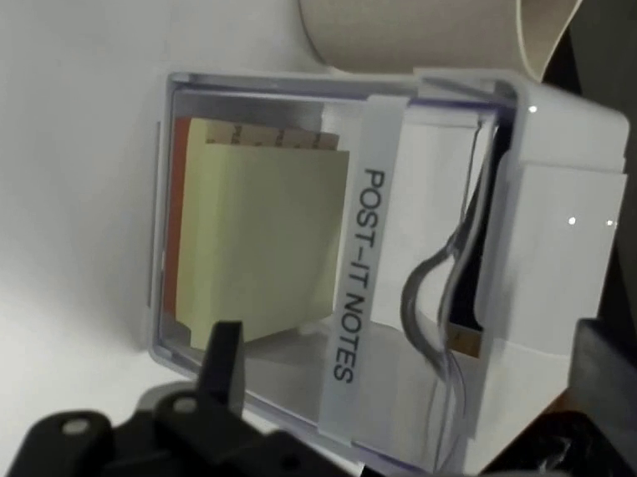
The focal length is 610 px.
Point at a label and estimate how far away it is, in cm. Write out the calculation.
Location: (346, 361)
Edge pixels: (334, 438), (384, 96)
Apparent size = sqrt((384 - 334)^2 + (438 - 96)^2) = 346 px
Physical size ≈ 10.1 cm
Depth = focal length * physical size / apparent size = 610 * 10.1 / 346 = 17.8 cm
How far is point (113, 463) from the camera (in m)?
0.11
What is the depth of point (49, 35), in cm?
19.2
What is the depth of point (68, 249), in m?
0.21
